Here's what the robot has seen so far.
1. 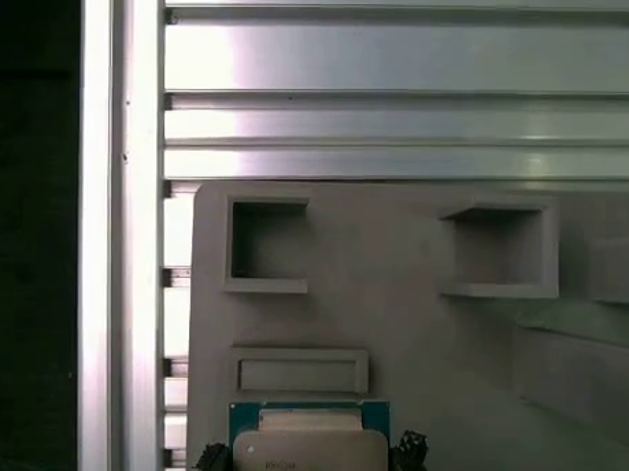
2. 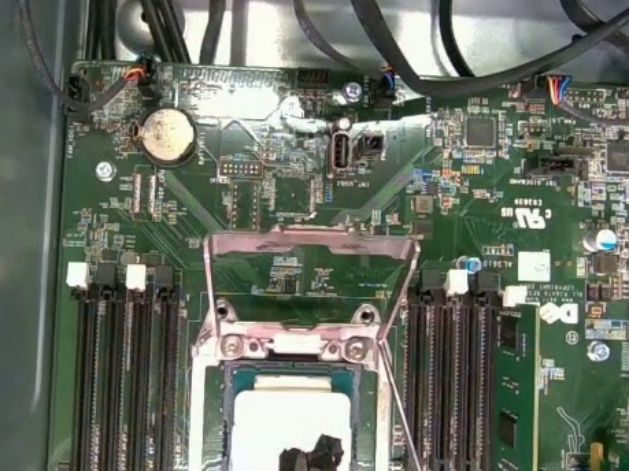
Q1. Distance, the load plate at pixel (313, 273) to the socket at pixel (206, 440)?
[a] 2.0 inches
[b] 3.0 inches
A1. b

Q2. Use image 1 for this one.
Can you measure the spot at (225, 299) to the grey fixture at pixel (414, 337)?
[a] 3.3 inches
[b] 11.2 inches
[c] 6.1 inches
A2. a

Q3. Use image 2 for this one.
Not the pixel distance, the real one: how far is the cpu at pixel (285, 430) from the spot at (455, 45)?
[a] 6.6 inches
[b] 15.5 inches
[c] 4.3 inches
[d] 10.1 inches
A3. a

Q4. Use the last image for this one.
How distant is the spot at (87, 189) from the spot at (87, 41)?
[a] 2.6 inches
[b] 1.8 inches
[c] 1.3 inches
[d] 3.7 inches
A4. a

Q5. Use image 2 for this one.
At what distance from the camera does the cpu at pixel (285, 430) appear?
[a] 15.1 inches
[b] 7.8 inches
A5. b

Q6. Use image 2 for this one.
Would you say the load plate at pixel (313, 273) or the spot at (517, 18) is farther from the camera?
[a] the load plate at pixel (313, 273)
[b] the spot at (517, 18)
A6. b

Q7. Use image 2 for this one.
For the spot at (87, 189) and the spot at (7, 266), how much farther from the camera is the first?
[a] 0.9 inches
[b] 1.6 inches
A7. b

